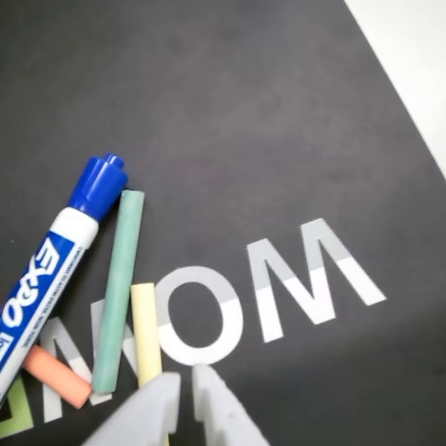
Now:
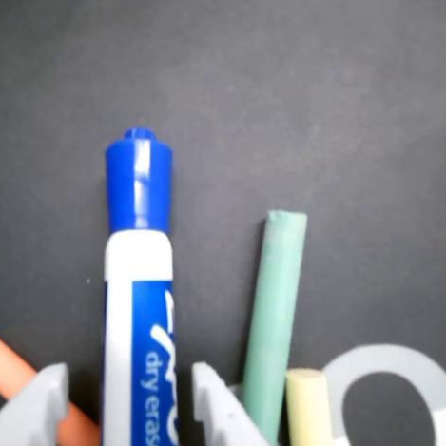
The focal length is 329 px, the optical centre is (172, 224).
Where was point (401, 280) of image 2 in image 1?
[201, 228]
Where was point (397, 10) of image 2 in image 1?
[202, 69]
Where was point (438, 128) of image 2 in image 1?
[223, 140]
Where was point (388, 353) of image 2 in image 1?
[194, 271]
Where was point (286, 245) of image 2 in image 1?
[129, 208]
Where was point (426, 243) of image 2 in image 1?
[215, 207]
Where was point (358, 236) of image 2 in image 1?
[177, 204]
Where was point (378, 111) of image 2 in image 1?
[189, 130]
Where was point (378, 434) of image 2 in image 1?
[189, 320]
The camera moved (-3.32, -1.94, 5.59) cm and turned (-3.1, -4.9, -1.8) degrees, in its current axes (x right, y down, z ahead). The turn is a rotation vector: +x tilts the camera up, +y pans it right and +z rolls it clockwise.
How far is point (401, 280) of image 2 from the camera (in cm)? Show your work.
Same point in image 1: (201, 228)
Lens distortion: small
Without the rotation = (201, 228) rotated by (3.1, 4.9, 1.8) degrees = (230, 211)
Shift in x = 230 - 401 = -171 px
Pixels from centre = 230 - 172 = 58 px
Depth = (focal length × move right - pixels from centre × move ahead) / shift = (329 × (-3.32) - 58 × 5.59) / (-171) = (-1092.28 - 324.22) / (-171) = -1416.5 / (-171) = 8.3 cm
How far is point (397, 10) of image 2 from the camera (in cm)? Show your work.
Same point in image 1: (202, 69)
Lens distortion: small
Without the rotation = (202, 69) rotated by (3.1, 4.9, 1.8) degrees = (237, 46)
Shift in x = 237 - 397 = -160 px
Pixels from centre = 237 - 172 = 65 px
Depth = (focal length × move right - pixels from centre × move ahead) / shift = (329 × (-3.32) - 65 × 5.59) / (-160) = (-1092.28 - 363.35) / (-160) = -1455.63 / (-160) = 9.1 cm
